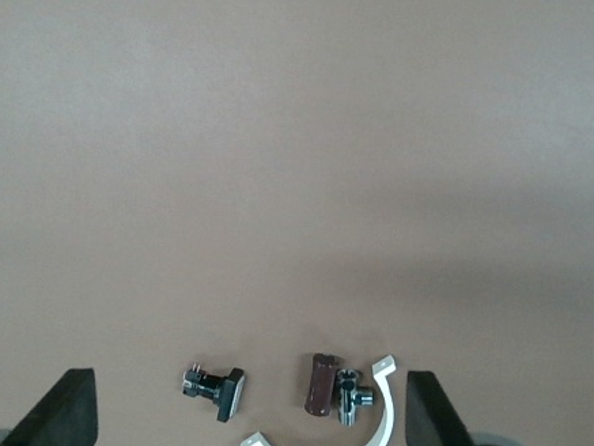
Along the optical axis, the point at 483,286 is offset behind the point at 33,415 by forty-six centimetres.
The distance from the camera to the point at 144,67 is fifty-four centimetres.
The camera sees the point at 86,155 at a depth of fifty-five centimetres.
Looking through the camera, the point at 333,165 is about fifty-six centimetres away.
